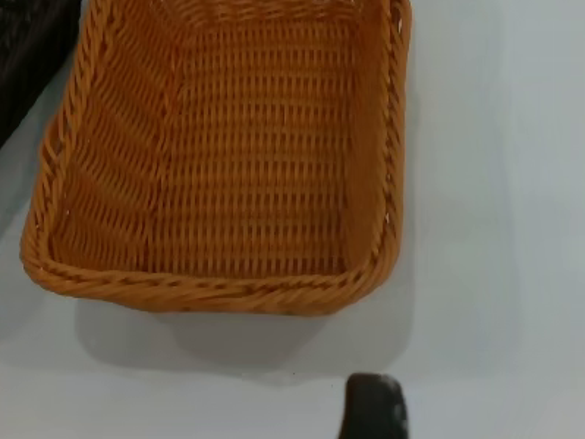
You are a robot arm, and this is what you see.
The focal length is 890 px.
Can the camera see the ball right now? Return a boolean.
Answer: false
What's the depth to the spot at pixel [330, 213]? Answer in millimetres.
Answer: 551 mm
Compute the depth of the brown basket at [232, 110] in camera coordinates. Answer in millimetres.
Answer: 602 mm
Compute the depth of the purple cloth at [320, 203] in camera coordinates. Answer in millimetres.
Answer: I can't see the purple cloth here.
